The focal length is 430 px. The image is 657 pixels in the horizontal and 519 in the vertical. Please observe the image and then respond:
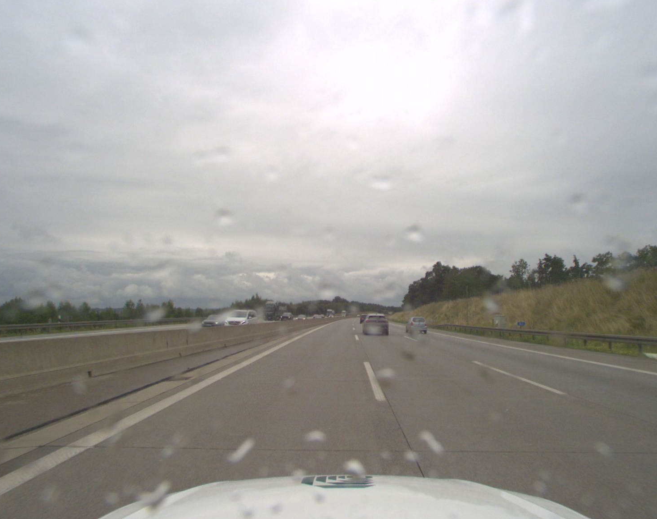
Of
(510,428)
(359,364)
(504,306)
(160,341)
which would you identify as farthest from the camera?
(504,306)

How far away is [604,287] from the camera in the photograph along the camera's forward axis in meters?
31.2

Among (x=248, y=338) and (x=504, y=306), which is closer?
(x=248, y=338)

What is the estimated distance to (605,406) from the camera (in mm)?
6860

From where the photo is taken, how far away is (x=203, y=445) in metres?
4.87

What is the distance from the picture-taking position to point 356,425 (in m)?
5.65

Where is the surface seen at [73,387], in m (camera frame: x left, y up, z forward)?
(5.21, -2.59, 8.64)

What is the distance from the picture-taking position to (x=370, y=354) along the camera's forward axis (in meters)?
16.1

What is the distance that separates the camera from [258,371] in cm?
1120

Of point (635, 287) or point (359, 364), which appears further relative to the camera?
point (635, 287)

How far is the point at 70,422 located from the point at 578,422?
7200 mm

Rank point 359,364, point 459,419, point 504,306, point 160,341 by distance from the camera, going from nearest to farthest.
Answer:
1. point 459,419
2. point 359,364
3. point 160,341
4. point 504,306

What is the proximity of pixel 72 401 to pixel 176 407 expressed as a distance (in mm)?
2048

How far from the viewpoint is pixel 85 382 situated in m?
9.21

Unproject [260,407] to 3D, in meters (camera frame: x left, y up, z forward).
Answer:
(1.11, -2.37, 6.81)

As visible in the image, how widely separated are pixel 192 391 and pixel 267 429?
3.38 meters

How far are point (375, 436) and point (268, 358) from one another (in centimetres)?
973

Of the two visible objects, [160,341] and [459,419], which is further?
[160,341]

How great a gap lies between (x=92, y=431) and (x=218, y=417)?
1.63 metres

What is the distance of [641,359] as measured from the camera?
587 inches

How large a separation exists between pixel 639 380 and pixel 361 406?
7.21 metres

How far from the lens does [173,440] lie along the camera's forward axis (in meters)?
4.96

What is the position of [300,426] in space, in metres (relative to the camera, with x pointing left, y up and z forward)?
(0.38, -2.23, 5.66)
